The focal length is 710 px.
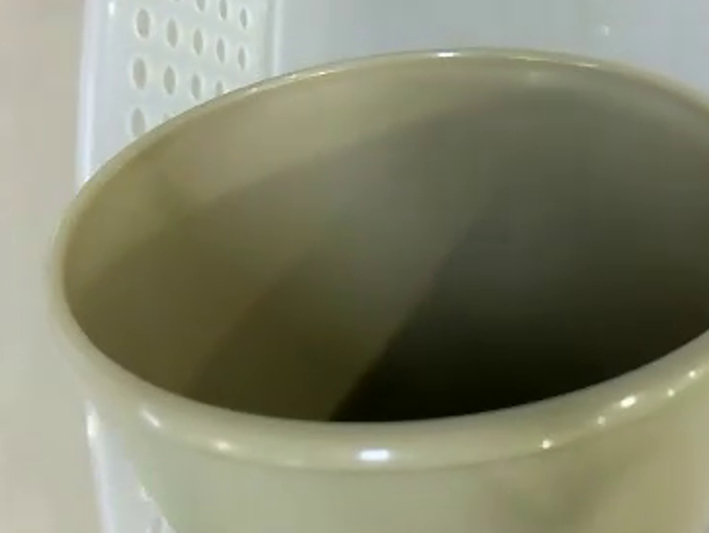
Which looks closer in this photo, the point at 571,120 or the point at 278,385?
the point at 571,120

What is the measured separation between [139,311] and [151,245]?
0.035ft

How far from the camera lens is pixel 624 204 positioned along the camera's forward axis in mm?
111

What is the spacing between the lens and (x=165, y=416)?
60mm

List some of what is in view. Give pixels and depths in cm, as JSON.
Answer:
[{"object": "cup", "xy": [432, 453], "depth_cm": 5.3}]

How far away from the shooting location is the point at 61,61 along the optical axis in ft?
0.81

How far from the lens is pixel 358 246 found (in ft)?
0.43

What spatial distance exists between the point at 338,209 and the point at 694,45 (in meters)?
0.13

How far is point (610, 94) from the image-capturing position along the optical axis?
0.346 feet

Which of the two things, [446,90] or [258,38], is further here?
[258,38]

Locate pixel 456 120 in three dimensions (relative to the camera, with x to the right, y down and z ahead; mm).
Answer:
(17, -26, 121)

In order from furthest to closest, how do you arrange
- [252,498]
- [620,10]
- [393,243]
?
1. [620,10]
2. [393,243]
3. [252,498]

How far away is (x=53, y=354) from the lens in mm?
247

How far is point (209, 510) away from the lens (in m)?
0.07

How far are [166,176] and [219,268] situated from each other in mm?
19

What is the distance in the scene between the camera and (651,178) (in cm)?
10.5

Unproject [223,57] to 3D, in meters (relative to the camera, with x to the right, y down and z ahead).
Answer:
(-0.039, -0.060, 0.197)

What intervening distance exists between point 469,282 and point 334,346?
29 millimetres
